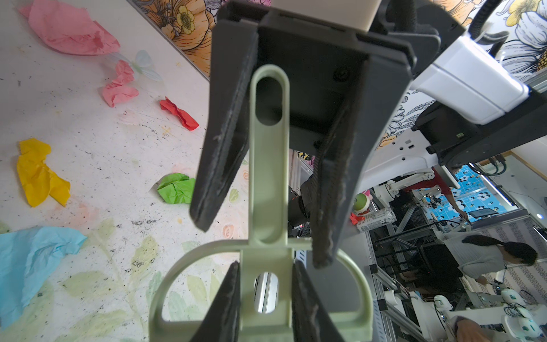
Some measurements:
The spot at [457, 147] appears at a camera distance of 29.5 cm.
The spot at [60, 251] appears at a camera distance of 19.9 cm.
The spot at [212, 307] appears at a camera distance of 6.7 cm.
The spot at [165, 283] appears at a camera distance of 9.3 cm.
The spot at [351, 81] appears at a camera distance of 9.4 cm.
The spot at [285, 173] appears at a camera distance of 8.9 cm.
